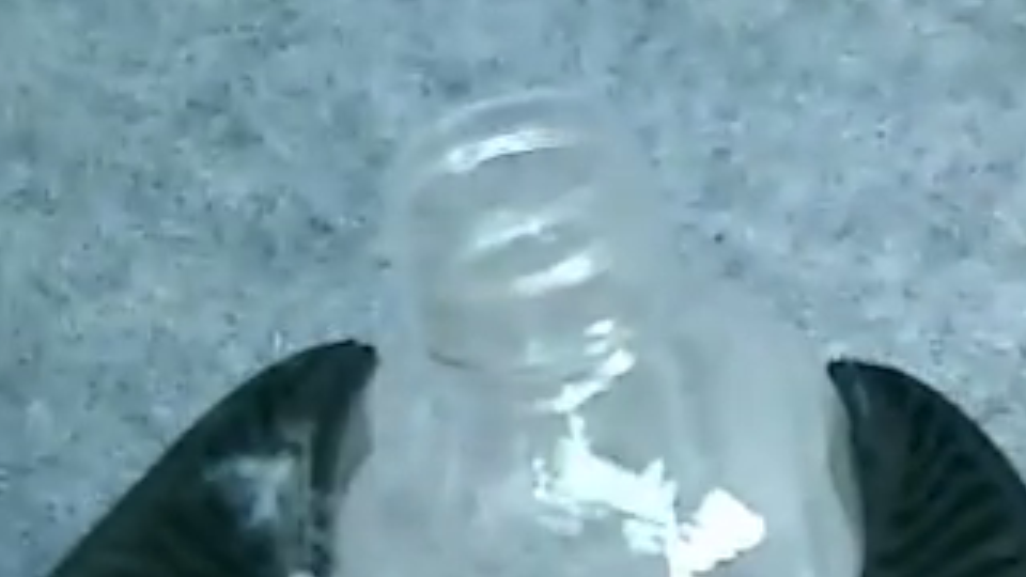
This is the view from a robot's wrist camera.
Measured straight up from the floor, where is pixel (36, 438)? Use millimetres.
Pixel (36, 438) is 0mm above the floor.

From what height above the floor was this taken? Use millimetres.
The camera is 171mm above the floor.

